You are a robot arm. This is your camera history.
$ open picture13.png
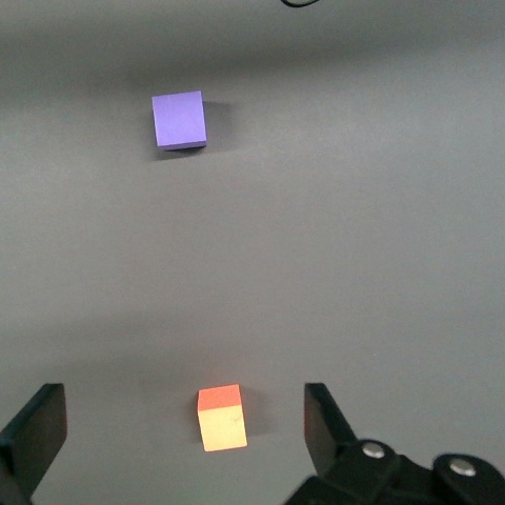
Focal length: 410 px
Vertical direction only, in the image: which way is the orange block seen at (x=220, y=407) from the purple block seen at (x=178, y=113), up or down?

Down.

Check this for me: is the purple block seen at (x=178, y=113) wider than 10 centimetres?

No.

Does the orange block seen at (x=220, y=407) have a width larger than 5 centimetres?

Yes.

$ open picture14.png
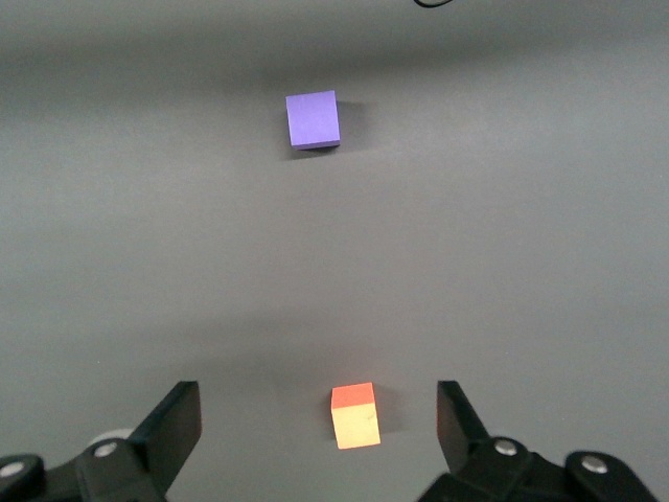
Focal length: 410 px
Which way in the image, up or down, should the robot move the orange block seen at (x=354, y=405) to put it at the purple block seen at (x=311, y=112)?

Up.

